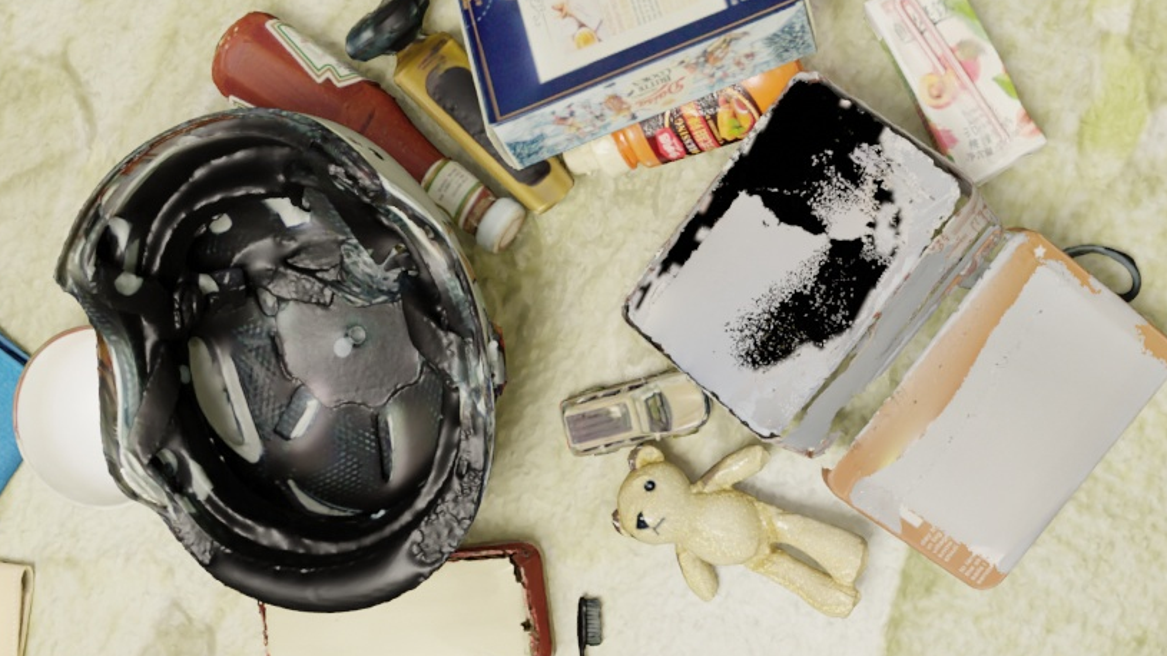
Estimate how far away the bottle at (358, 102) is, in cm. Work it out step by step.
Edge pixels: (220, 39), (525, 216)
Physical size ≈ 21.3 cm
Size in pixels = √((525 − 220)² + (216 − 39)²) = 353 px
Focal length ≈ 1310 px
Distance = focal length × physical size ÷ size in pixels = 1310 × 21.3 ÷ 353 = 79.0 cm
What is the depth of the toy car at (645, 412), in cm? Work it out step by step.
Edge pixels: (564, 432), (710, 399)
Physical size ≈ 9.0 cm
Size in pixels = √((710 − 564)² + (432 − 399)²) = 150 px
Distance = focal length × physical size ÷ size in pixels = 1310 × 9.0 ÷ 150 = 78.6 cm
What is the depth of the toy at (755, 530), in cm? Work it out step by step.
Edge pixels: (612, 512), (867, 546)
Physical size ≈ 15.0 cm
Size in pixels = √((867 − 612)² + (546 − 512)²) = 257 px
Distance = focal length × physical size ÷ size in pixels = 1310 × 15.0 ÷ 257 = 76.5 cm
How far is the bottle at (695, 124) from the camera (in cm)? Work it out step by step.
Edge pixels: (564, 162), (801, 69)
Physical size ≈ 14.8 cm
Size in pixels = √((801 − 564)² + (162 − 69)²) = 255 px
Distance = focal length × physical size ÷ size in pixels = 1310 × 14.8 ÷ 255 = 76.0 cm
